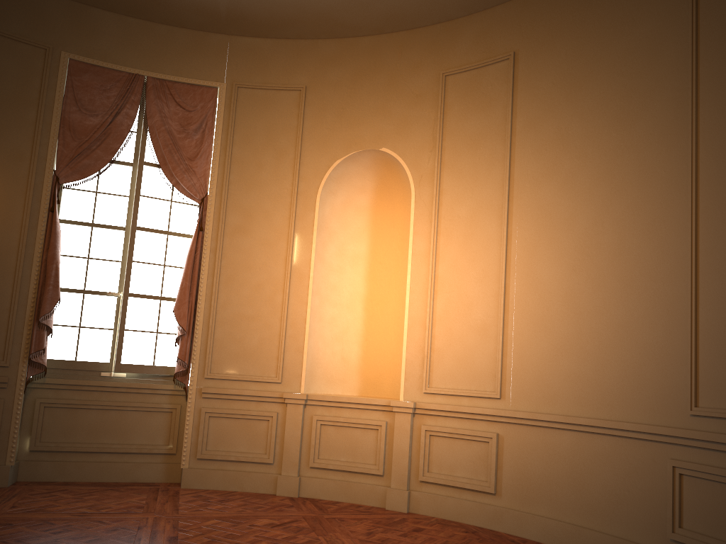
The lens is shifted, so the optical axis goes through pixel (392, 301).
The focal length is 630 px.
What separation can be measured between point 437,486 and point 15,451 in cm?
348

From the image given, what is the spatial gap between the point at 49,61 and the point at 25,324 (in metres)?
2.31

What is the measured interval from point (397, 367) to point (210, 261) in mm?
1978

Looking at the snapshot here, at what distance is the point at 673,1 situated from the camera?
4023mm

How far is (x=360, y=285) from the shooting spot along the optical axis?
606 centimetres

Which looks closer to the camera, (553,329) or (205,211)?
(553,329)

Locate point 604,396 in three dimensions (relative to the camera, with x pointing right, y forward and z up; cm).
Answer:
(140, 415, -63)

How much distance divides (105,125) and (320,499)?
12.5ft

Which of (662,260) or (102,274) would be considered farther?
(102,274)

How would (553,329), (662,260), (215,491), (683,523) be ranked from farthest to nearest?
(215,491) → (553,329) → (662,260) → (683,523)

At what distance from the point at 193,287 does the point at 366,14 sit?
114 inches

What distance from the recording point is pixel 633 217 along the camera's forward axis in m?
4.12

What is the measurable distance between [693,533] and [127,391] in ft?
15.3

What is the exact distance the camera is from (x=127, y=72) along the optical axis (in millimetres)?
5818

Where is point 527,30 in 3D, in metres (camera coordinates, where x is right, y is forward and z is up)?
(1.10, 5.10, 2.19)

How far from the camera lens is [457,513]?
487 centimetres

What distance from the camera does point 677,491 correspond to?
11.7 feet

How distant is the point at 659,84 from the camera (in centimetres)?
405

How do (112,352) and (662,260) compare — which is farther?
(112,352)

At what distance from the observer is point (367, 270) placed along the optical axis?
6082 millimetres

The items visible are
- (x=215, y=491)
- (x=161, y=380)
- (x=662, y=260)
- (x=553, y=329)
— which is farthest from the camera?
(x=161, y=380)

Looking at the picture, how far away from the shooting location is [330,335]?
592 cm

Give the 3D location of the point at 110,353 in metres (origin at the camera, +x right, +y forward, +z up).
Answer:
(-2.56, 5.72, -0.47)
